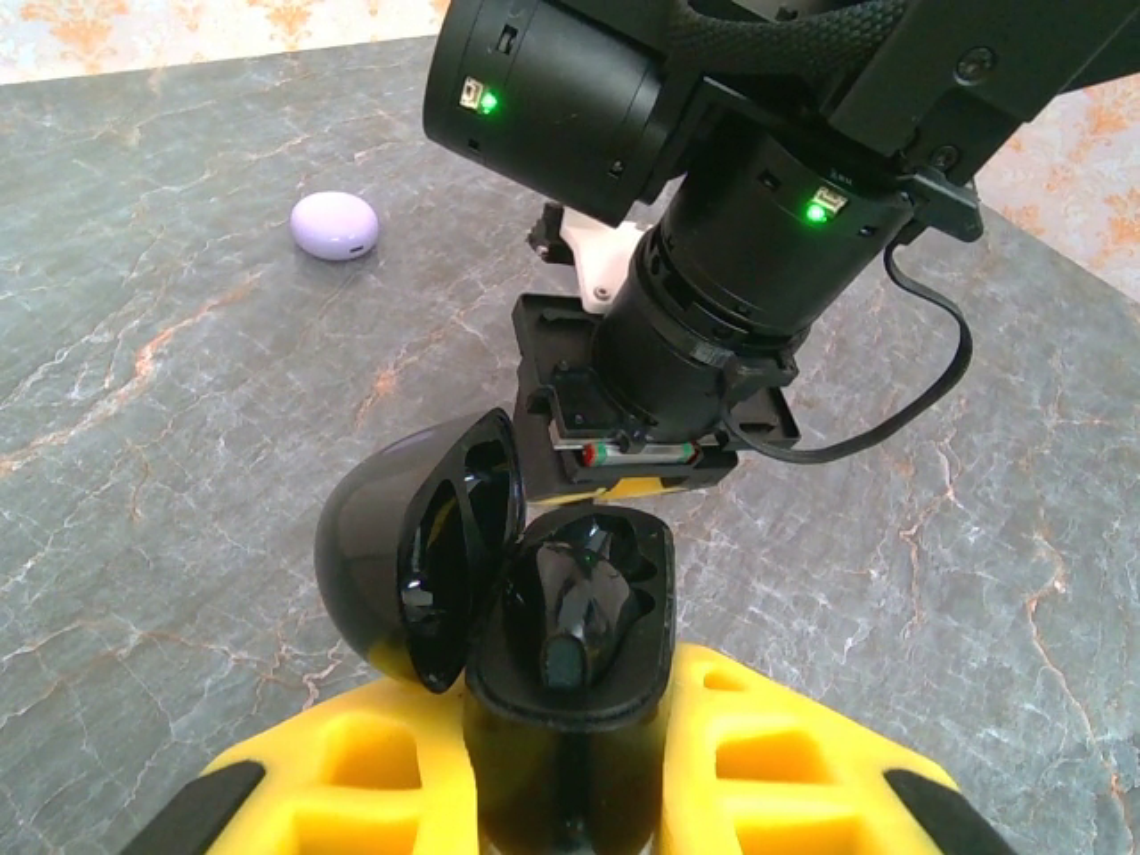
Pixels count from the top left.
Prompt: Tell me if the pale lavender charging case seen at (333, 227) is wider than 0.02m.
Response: yes

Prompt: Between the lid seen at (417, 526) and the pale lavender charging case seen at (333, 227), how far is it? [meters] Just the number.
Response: 0.368

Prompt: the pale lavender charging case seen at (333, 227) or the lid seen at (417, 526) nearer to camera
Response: lid

